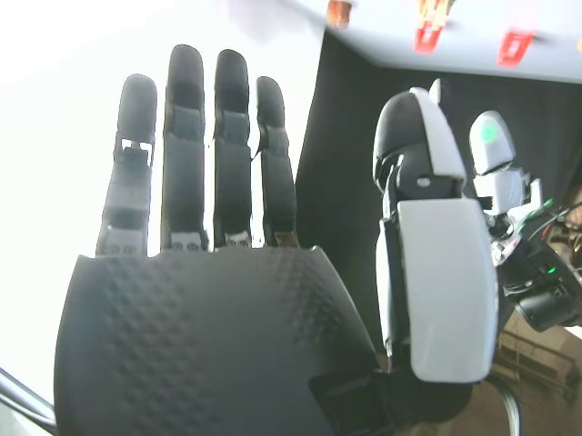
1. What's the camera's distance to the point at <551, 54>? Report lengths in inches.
roughly 17.2 in
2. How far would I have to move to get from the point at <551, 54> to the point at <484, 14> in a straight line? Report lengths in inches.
roughly 7.1 in
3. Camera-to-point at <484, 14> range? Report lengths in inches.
roughly 14.2 in
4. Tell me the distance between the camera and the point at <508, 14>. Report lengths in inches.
roughly 13.7 in
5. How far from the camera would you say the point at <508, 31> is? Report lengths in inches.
roughly 15.4 in
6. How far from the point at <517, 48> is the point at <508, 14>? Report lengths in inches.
roughly 2.8 in
